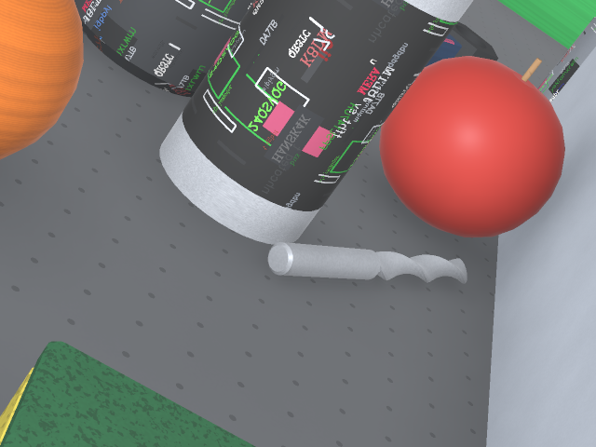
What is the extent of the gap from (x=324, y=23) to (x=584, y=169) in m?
0.161

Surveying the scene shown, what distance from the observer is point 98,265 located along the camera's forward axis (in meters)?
0.311

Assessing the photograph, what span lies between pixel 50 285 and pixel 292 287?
9.7 cm

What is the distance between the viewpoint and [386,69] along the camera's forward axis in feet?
1.152

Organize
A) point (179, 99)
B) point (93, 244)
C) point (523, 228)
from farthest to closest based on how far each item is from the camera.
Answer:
point (523, 228)
point (179, 99)
point (93, 244)

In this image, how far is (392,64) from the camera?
35.1 centimetres

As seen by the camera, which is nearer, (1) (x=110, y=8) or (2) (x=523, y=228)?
(1) (x=110, y=8)

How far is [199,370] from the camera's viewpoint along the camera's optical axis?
11.78 inches

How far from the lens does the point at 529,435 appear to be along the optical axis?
329mm

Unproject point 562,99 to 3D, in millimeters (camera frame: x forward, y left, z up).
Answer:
(585, -133, 63)

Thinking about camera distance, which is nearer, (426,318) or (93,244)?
(93,244)

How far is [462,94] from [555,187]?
0.059 metres

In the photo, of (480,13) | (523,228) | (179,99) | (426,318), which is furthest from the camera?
(480,13)

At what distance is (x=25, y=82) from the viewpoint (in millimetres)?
279

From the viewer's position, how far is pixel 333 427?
0.314 metres

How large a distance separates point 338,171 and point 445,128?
0.272 ft

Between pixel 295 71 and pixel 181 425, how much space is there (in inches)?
6.03

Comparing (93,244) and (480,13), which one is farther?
(480,13)

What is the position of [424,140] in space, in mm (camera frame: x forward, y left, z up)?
(447, -49, 32)

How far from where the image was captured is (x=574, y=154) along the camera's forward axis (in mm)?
491

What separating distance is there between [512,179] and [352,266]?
3.64 inches

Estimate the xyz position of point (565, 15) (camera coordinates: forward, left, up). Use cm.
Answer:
(104.4, -24.0, 18.7)

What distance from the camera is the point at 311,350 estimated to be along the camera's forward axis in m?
0.341
